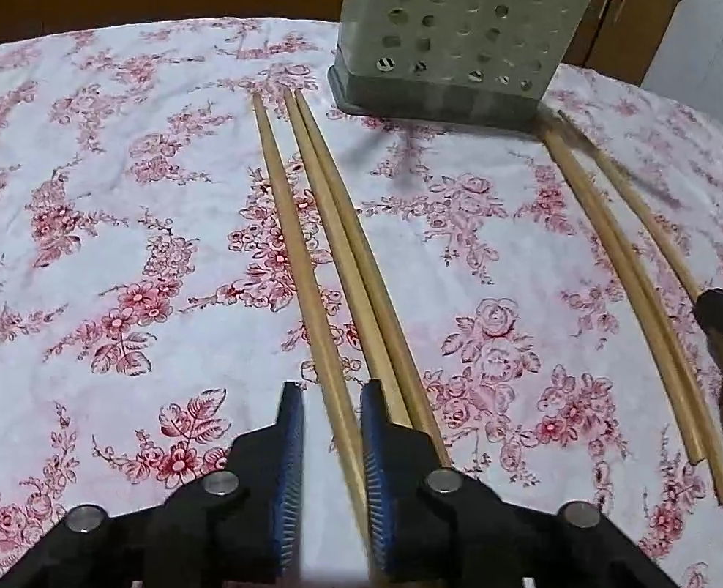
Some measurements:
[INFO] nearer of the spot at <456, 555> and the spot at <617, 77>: The spot at <456, 555>.
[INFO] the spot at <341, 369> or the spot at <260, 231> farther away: The spot at <260, 231>.
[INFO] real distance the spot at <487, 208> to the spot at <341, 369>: 11.2 centimetres.
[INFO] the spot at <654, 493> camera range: 13.2 centimetres.
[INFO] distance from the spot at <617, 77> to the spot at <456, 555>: 206.0 centimetres.
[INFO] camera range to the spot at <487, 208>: 20.6 centimetres.
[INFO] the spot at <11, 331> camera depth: 12.3 centimetres.
